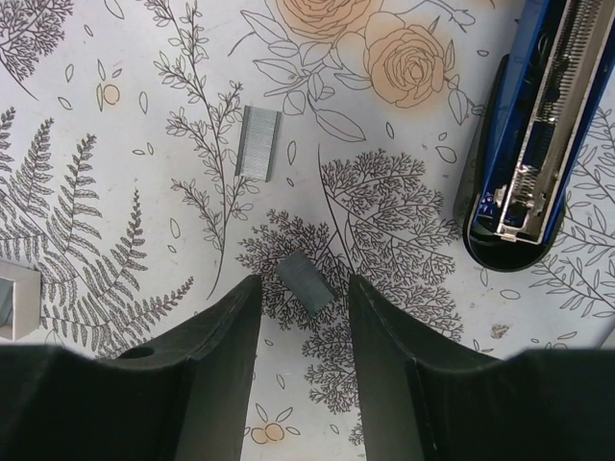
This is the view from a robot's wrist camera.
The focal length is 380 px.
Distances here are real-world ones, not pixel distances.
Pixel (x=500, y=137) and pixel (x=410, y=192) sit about 3.9cm from each other.
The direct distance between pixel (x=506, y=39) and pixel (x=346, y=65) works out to 5.4cm.
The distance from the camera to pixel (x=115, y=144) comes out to 15.4cm.
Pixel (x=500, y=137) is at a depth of 11.0cm.
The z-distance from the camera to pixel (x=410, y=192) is 14.1cm.
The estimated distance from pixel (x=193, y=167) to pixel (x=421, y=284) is 10.2cm.
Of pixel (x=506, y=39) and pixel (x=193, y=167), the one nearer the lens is pixel (x=506, y=39).
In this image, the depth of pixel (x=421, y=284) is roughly 14.9cm.
